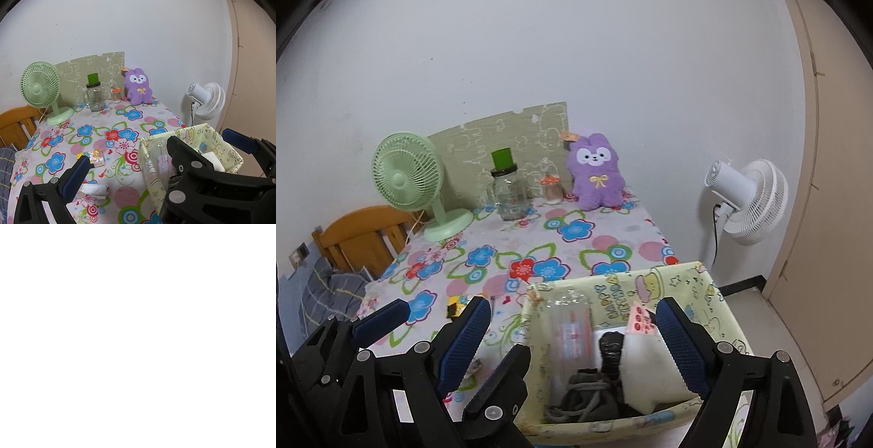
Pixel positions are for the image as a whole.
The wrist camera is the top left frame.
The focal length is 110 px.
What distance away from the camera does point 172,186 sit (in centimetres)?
17.4

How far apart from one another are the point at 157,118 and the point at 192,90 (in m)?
0.372

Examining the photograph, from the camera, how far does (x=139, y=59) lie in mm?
635

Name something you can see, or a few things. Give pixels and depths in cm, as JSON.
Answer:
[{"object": "green desk fan", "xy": [43, 92], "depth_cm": 34.6}, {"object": "purple plush bunny", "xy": [138, 89], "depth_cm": 57.9}, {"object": "floral tablecloth", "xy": [98, 128], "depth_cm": 42.6}, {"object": "white floor fan", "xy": [208, 100], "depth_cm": 66.7}, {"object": "small toothpick jar", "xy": [116, 95], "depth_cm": 61.2}, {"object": "rolled white cloth", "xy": [96, 191], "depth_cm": 19.2}]

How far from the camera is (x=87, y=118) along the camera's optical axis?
0.495 m

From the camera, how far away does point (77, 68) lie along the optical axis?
55.1 cm

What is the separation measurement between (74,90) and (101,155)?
1.613 ft

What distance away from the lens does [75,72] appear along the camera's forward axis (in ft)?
1.816

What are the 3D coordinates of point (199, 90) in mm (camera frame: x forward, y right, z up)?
(652, 395, 148)

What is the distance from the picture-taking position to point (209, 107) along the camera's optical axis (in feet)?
2.088

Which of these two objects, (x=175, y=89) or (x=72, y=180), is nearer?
(x=72, y=180)

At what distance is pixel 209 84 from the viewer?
0.703m

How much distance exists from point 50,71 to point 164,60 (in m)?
0.637

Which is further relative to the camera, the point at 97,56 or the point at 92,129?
the point at 97,56

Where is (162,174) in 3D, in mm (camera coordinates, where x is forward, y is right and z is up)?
(203, 51, -125)

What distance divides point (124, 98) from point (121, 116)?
8.57 inches

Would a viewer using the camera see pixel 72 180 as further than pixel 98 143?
No

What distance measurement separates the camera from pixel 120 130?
0.415m
